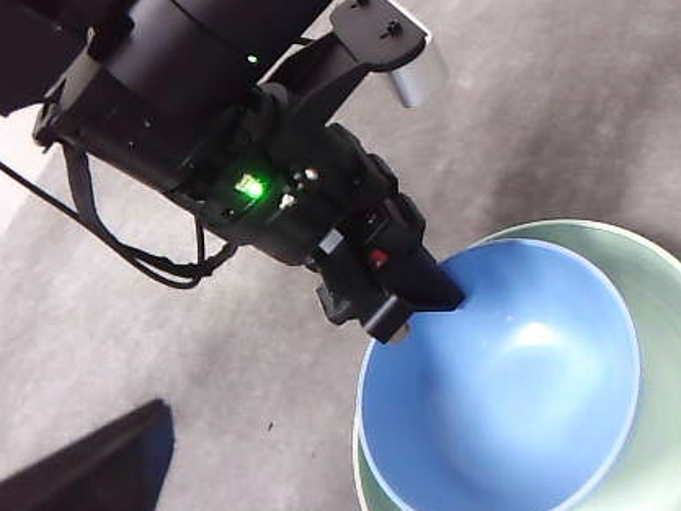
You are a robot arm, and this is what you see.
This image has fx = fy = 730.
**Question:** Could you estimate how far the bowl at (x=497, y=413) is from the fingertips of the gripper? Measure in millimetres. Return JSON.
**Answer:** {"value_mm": 257}

